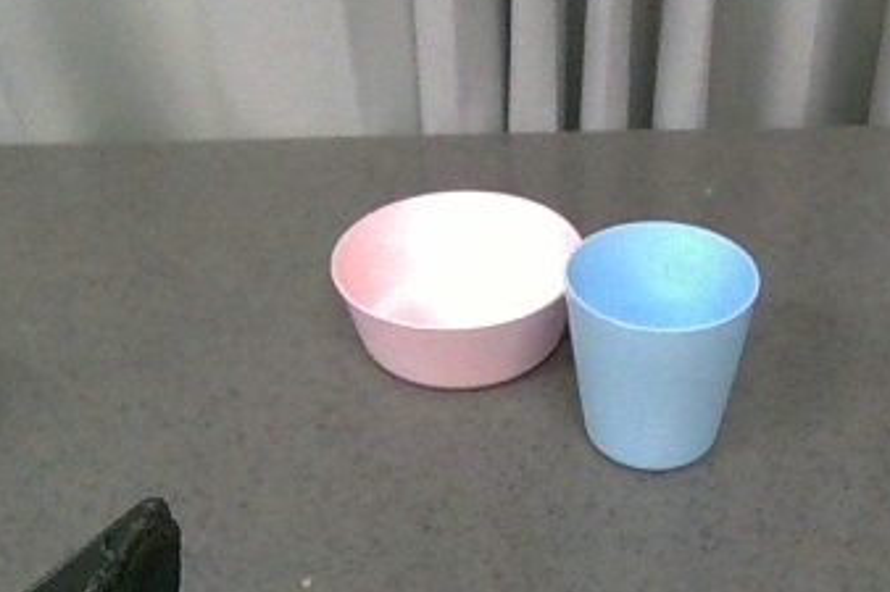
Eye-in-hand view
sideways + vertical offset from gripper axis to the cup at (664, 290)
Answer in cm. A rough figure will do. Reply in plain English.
The in-plane displacement from the gripper axis to the cup at (664, 290) amounts to 5 centimeters right and 16 centimeters down.
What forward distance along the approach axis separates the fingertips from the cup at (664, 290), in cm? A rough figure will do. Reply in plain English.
For the fingertips to be even with the cup at (664, 290), the arm must advance 32 centimeters.
